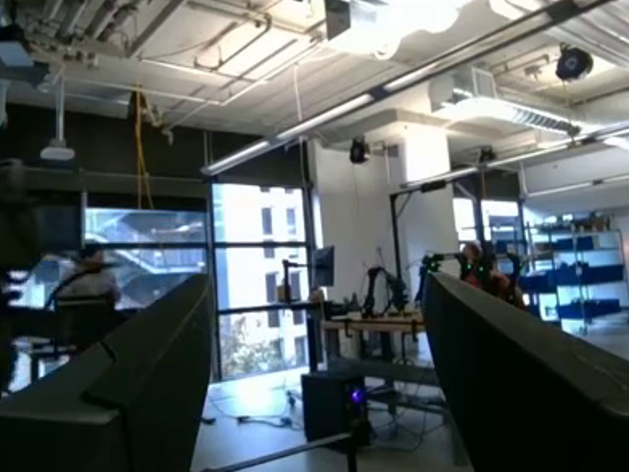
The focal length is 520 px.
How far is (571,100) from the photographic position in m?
4.425

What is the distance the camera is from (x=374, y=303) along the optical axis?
416.9cm

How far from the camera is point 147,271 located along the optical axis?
14.328ft

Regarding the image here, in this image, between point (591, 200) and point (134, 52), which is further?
point (591, 200)

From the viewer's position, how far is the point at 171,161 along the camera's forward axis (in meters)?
4.535

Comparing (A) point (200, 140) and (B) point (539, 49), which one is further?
(A) point (200, 140)

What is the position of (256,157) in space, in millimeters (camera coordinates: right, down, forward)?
(-545, -737, 4850)

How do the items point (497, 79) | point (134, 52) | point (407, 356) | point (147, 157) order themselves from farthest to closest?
1. point (147, 157)
2. point (497, 79)
3. point (407, 356)
4. point (134, 52)

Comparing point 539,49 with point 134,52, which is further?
point 539,49

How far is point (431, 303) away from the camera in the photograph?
10.4 cm

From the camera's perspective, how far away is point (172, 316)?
8.4 centimetres

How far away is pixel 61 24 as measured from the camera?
279.2 centimetres

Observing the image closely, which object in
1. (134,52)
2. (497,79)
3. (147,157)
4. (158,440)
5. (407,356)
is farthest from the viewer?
(147,157)

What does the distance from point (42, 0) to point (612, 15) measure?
123.50 inches

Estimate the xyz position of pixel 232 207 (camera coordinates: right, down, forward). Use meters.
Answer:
(-0.750, -0.265, 4.732)

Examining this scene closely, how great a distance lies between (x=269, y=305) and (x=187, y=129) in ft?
5.699

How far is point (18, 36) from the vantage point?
269.0 cm

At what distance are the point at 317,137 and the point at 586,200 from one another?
7.842 ft

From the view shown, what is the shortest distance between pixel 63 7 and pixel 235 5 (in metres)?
0.979

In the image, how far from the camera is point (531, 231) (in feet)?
15.279

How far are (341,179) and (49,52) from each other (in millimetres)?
2698

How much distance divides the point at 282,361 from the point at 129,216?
1.828 meters

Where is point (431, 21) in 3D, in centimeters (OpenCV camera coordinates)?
(58.2, -106.6, 260.2)
